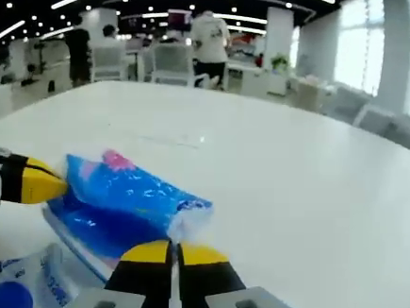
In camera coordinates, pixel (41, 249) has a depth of 6in.
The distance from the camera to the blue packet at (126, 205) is 5in.
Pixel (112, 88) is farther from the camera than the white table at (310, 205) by 22in.
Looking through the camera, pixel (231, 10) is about 179in away.
